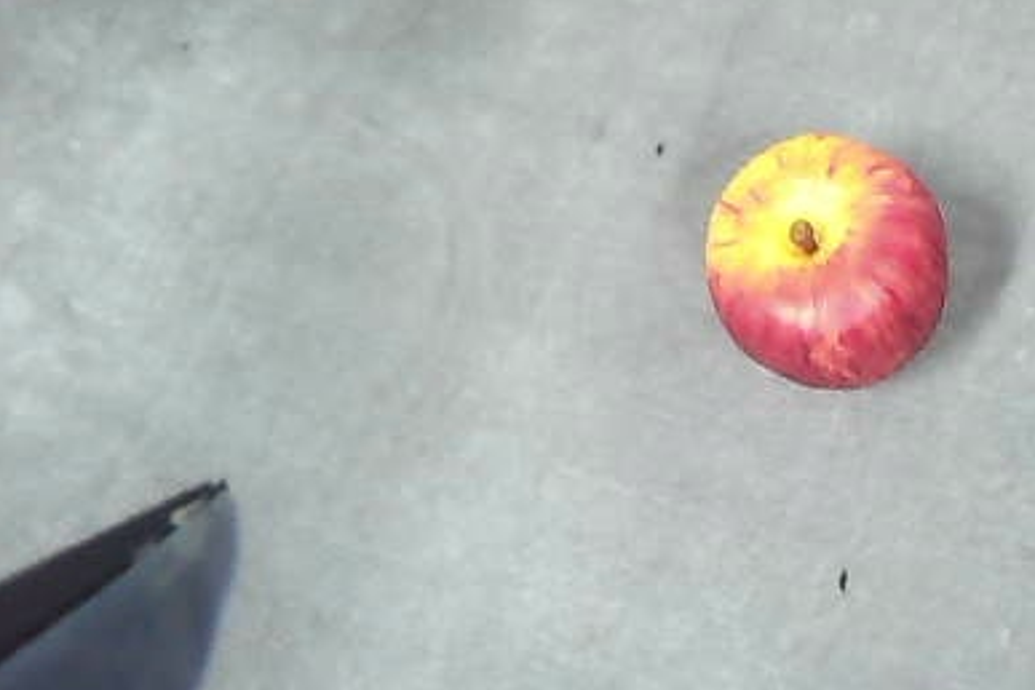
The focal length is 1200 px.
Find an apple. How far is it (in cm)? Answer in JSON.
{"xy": [827, 234], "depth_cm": 33.7}
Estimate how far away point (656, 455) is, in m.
0.384
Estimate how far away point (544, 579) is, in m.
0.376
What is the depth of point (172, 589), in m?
0.108
